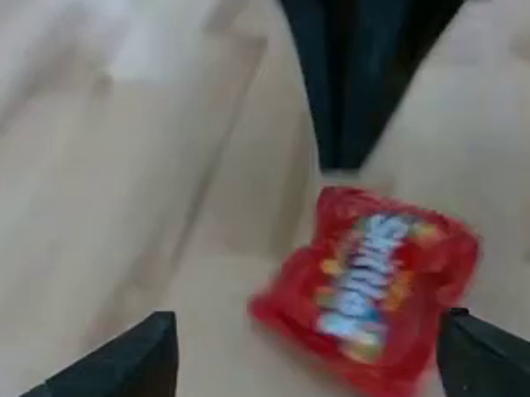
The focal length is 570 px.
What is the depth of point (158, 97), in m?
0.294
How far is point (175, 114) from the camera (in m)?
0.284
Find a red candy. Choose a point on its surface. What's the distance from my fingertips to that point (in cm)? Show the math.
Where the fingertips would meet: at (311, 336), depth: about 11.0 cm
Red candy: at (364, 289), depth: about 17.9 cm
Ahead = object depth - fingertip depth = 17.9 - 11.0 = 6.9 cm
Right of the fingertips: about 2.3 cm
Down from the fingertips: about -0.3 cm
Total distance = sqrt(ahead^2 + right^2 + down^2) = sqrt(6.9^2 + 2.3^2 + (-0.3)^2) = 7.3 cm
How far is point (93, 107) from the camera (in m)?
0.294
